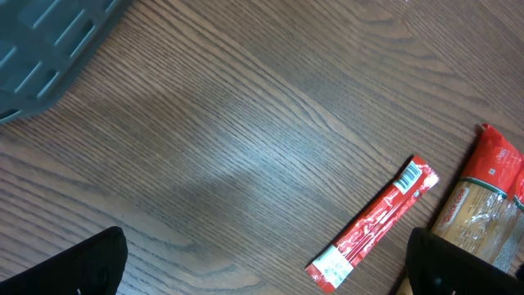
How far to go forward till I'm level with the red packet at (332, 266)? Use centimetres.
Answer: 9.5 centimetres
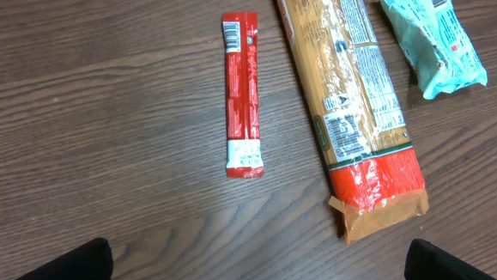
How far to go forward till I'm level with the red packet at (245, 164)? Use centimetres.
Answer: 15.0 centimetres
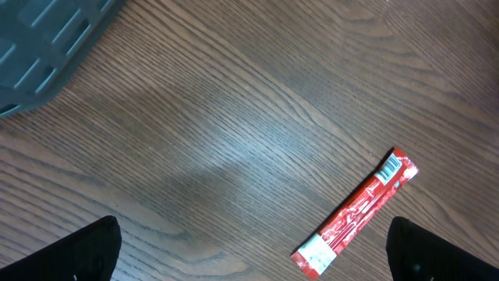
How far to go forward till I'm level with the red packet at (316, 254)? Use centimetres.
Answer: 9.6 centimetres
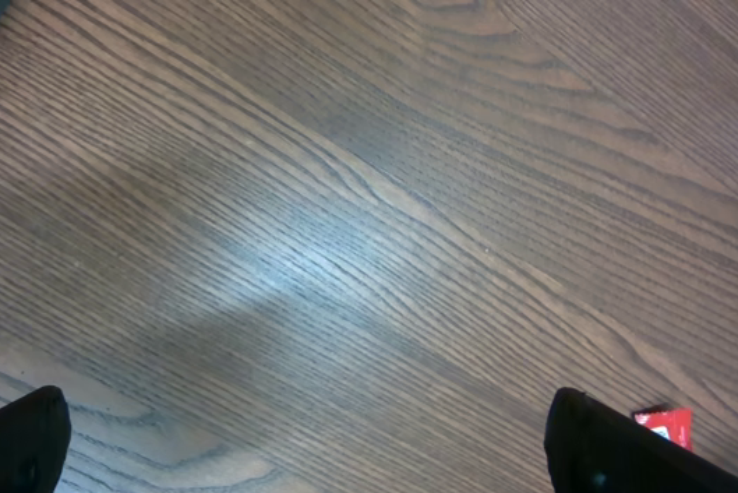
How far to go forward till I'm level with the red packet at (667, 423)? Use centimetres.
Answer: 13.5 centimetres
